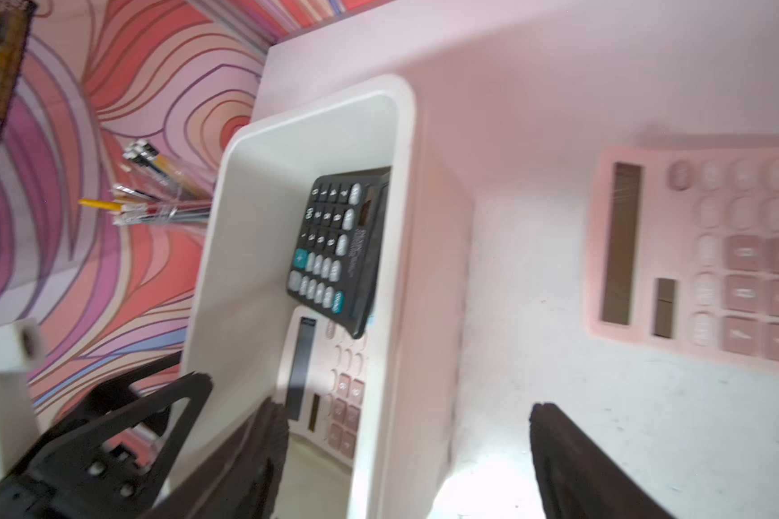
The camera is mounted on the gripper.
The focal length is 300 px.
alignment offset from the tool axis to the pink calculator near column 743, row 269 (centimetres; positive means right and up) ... +18.8, +0.1
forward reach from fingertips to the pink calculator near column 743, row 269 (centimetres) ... 8.8
